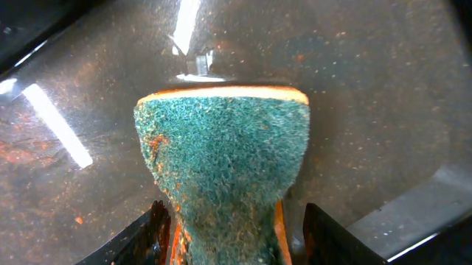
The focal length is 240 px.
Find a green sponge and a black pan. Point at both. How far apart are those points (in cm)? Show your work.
Green sponge: at (220, 162), depth ≈ 7.8 cm
Black pan: at (383, 87), depth ≈ 10.6 cm
Offset across the image ≈ 7.7 cm
Depth offset = 10.6 - 7.8 = 2.8 cm
Straight-line distance = √(offset across the image² + depth offset²) = √(7.7² + 2.8²) = 8.2 cm
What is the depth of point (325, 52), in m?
0.102
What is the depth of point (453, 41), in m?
0.102
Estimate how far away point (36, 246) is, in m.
0.114
